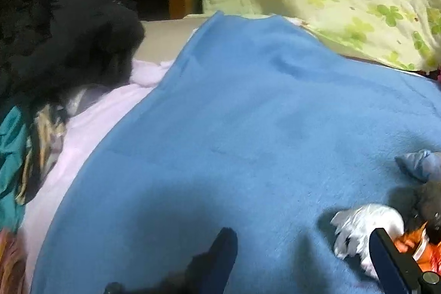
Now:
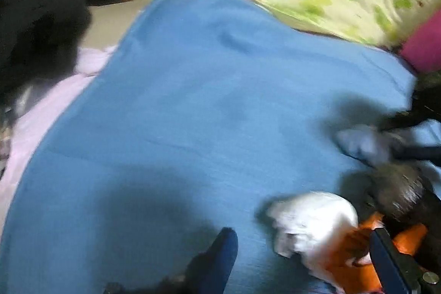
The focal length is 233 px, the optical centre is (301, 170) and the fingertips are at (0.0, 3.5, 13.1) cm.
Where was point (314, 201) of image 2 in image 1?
[372, 210]
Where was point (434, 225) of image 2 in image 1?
out of view
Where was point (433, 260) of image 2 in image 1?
out of view
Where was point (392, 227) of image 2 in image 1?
[433, 235]
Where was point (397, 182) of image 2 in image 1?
[438, 197]
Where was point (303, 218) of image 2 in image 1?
[363, 224]
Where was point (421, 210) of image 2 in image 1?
out of view
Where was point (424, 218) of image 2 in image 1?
out of view
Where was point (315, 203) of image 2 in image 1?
[372, 212]
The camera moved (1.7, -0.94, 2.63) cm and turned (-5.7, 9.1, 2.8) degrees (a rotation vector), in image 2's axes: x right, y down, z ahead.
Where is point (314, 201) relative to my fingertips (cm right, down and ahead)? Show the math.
Same point in image 1: (372, 210)
Lens distortion: too large to triangulate
Depth by eye: about 14.9 cm
Right of the camera = (x - centre x) * depth / focal length = (314 - 301) * 14.9 / 233 = 0.8 cm
Down from the camera = (y - centre y) * depth / focal length = (201 - 170) * 14.9 / 233 = 2.0 cm
Offset = (right, down, depth) - fingertips = (0.8, 2.0, 14.9) - (0.0, 3.5, 13.1) = (0.8, -1.5, 1.8) cm
Would the fingertips close on that exact spot? no
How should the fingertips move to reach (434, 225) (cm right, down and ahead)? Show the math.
Same point in image 1: out of view, so can't triangulate
Depth by eye: about 14.2 cm
Right of the camera: about 9.4 cm
Down from the camera: about 3.8 cm
Offset = (right, down, depth) - fingertips = (9.4, 3.8, 14.2) - (0.0, 3.5, 13.1) = (9.4, 0.3, 1.1) cm
Would the fingertips close on that exact spot? no
